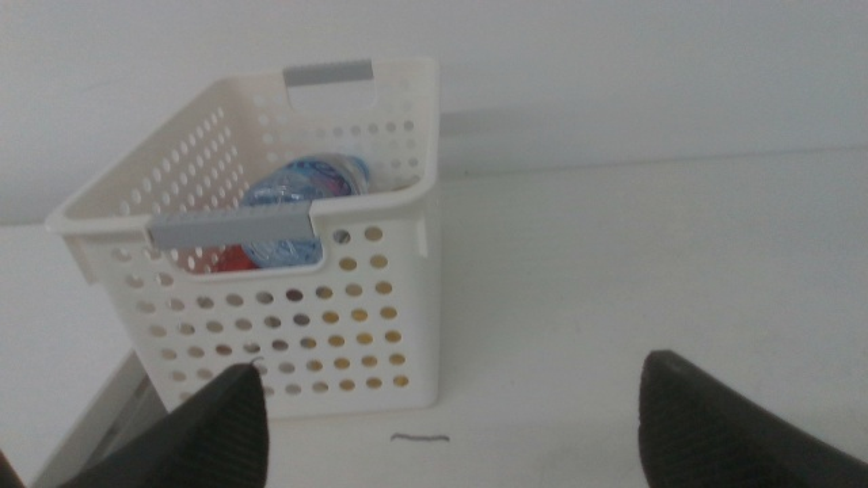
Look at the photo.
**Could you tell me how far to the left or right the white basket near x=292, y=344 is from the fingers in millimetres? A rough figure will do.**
left: 80 millimeters

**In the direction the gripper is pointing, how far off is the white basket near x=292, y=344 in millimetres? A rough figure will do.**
187 millimeters

